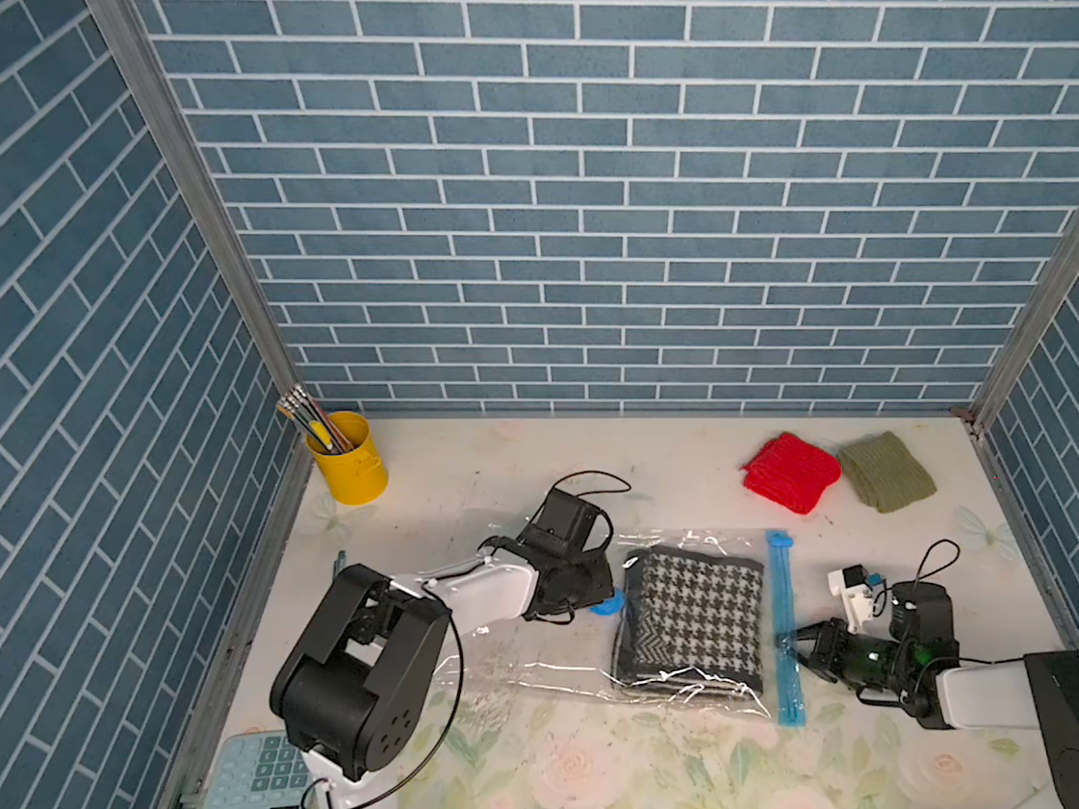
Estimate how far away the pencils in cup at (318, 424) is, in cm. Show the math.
Actual size ≈ 11.6 cm
Edges: (289, 394), (348, 453)
Size in the image = sqrt((348 - 289)^2 + (453 - 394)^2) = 83 px
Focal length ≈ 710 px
Distance from the camera = focal length * actual size / size in the image = 710 * 11.6 / 83 = 99.2 cm
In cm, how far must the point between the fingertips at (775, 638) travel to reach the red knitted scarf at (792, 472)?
28.5
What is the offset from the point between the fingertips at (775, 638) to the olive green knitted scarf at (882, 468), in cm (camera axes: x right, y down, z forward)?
20.4, -22.5, 17.0
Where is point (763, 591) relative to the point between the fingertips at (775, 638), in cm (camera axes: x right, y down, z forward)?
-0.5, -5.4, 4.8
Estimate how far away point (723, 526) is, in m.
1.090
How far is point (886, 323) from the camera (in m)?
1.119
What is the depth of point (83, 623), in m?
0.742
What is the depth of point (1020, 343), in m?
1.133
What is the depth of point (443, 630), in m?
0.523
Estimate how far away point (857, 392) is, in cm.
123.7
